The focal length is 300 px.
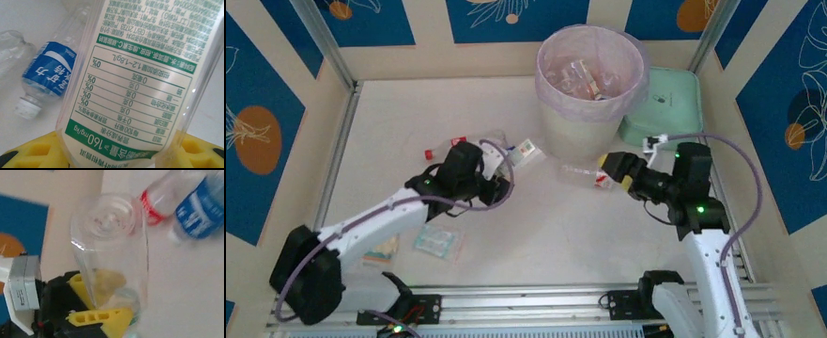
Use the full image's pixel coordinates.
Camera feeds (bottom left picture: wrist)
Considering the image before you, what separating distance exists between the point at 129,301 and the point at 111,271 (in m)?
0.057

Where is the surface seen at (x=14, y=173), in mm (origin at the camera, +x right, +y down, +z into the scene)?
(-266, -223, 876)

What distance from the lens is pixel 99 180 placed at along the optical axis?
3.232ft

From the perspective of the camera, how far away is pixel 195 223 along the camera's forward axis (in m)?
0.385

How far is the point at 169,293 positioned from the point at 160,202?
15.3 centimetres

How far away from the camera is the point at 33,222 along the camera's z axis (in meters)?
0.881

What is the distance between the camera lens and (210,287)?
16.15 inches

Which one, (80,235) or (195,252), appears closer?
(80,235)

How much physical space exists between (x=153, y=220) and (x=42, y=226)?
453mm

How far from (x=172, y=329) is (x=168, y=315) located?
2.5cm

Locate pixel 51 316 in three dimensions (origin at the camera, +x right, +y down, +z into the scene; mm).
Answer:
(-61, 64, 317)

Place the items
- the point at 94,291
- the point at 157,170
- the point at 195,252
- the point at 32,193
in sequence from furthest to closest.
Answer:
the point at 32,193 > the point at 157,170 > the point at 195,252 > the point at 94,291

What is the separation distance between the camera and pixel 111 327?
0.990 ft

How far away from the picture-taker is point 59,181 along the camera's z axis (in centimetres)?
92.8

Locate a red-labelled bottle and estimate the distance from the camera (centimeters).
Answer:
(158, 203), 49.2 centimeters

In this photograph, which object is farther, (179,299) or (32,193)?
(32,193)

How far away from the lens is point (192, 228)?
39.3 centimetres

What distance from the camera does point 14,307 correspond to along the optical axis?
0.292m
